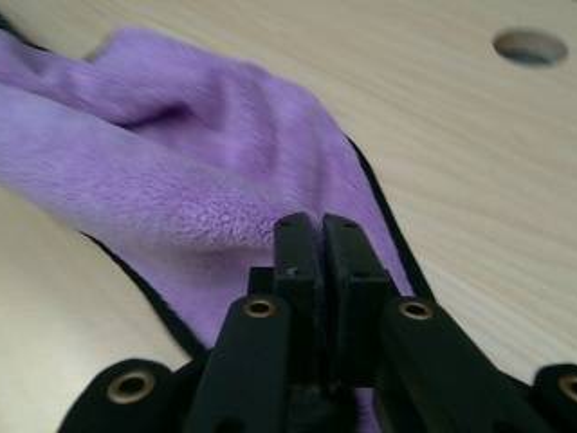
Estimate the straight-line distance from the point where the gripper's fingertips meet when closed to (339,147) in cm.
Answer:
11.9

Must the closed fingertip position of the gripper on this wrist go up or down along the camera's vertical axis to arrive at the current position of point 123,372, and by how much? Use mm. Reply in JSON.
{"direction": "down", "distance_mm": 17}

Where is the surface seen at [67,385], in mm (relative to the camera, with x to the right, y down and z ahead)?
(-97, 74, 168)

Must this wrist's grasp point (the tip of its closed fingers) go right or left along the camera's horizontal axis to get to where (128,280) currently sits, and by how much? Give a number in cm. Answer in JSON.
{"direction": "left", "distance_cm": 8.7}

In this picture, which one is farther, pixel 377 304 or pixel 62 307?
pixel 62 307

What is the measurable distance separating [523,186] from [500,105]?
6.8 cm

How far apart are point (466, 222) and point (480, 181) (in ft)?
0.102

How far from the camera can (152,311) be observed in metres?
0.187

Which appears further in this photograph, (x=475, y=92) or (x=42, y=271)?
(x=475, y=92)

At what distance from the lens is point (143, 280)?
0.194m

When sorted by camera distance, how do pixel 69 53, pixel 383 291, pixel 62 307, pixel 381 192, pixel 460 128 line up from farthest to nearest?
pixel 69 53
pixel 460 128
pixel 381 192
pixel 62 307
pixel 383 291

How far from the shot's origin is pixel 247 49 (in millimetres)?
312

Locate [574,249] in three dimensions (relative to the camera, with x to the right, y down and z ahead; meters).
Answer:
(0.139, 0.016, 0.194)

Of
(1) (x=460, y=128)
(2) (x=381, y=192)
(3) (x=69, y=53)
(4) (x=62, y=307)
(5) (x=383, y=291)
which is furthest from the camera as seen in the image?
(3) (x=69, y=53)

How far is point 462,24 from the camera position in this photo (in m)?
0.315

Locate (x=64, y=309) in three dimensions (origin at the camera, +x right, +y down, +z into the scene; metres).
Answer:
(-0.111, 0.046, 0.190)

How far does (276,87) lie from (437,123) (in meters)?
0.104

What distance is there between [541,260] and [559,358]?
0.046m

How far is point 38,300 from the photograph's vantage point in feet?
0.635

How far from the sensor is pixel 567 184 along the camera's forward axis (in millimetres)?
216

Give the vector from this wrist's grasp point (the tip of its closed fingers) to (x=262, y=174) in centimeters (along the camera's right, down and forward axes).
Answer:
(-1.9, -3.0, 10.1)

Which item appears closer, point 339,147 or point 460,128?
point 339,147

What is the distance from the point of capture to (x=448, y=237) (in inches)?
7.94

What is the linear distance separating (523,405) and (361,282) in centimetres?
3.2

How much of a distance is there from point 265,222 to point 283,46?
0.229 metres

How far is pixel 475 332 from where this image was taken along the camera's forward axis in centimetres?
17.4

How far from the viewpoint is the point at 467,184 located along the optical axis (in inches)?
8.67
